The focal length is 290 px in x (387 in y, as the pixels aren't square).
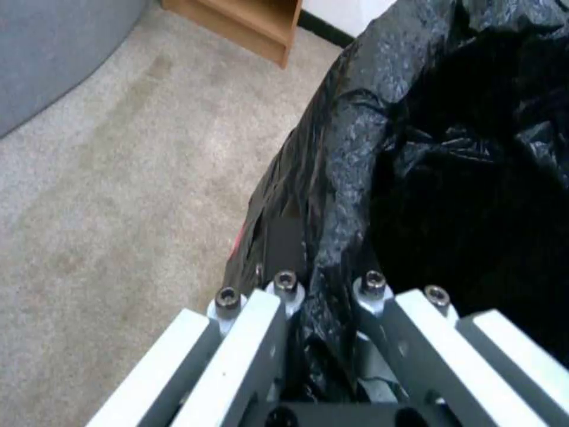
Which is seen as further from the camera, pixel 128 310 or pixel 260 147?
pixel 260 147

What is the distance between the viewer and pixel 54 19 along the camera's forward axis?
485mm

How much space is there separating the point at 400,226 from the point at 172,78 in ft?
2.13

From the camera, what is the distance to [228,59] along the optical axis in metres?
0.83

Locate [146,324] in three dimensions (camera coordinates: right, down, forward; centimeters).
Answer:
(-19.1, 11.7, 39.9)

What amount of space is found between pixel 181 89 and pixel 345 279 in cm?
69.4

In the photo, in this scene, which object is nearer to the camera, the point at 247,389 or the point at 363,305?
the point at 247,389

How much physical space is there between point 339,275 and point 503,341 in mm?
44

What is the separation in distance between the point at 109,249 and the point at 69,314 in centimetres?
8.6

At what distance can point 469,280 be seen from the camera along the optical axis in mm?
230

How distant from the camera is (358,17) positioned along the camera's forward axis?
110.6 cm

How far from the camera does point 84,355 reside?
357mm

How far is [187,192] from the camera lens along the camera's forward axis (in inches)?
21.29

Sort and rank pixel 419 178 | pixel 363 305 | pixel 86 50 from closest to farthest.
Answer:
1. pixel 363 305
2. pixel 419 178
3. pixel 86 50

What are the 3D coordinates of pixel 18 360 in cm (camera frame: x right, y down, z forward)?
(-30.8, 12.9, 33.3)

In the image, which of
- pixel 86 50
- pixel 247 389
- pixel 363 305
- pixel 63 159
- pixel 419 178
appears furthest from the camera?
pixel 86 50

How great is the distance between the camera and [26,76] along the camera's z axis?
18.48 inches

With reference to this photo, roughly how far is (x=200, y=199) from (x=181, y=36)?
0.46 m

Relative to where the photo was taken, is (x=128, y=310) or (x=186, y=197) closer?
(x=128, y=310)

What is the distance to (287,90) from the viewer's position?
0.85m

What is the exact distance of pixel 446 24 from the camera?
0.14 metres

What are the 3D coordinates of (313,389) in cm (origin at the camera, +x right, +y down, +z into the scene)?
(0.9, 4.1, 8.9)

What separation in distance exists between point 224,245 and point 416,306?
0.45m
